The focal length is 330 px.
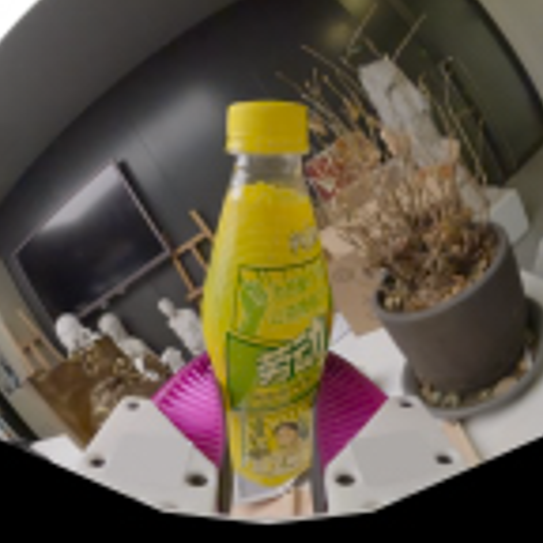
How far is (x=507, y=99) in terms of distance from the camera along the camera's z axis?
2.357m

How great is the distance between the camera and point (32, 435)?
109.95 inches

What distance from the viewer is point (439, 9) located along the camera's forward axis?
215.3 centimetres

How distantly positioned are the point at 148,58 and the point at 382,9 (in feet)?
7.178

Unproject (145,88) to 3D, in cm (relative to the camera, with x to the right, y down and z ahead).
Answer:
(-104.2, -145.8, 224.6)

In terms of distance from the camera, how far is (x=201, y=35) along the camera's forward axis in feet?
7.021

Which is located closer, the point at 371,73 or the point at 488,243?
the point at 488,243

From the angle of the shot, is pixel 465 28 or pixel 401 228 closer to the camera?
pixel 401 228

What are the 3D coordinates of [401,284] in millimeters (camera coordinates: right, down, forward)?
(194, 24, 468)

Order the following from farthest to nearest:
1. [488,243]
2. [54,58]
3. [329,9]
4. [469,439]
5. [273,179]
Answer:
[329,9] > [54,58] > [488,243] > [469,439] > [273,179]

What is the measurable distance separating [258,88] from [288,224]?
253.7 centimetres

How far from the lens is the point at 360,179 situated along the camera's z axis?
1.551ft

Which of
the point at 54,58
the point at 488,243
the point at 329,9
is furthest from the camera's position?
the point at 329,9

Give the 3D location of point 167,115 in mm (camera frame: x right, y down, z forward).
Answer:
(-823, -1209, 2295)

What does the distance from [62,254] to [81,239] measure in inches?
10.60

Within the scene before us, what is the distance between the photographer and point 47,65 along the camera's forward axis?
143.9cm

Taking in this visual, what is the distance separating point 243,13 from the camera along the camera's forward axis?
6.846 ft

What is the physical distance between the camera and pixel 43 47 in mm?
1251

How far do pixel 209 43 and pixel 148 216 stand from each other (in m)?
1.494

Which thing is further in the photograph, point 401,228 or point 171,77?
point 171,77

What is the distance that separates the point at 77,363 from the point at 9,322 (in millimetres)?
2479

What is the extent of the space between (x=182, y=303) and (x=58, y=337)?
1482mm

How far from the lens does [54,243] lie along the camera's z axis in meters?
2.462
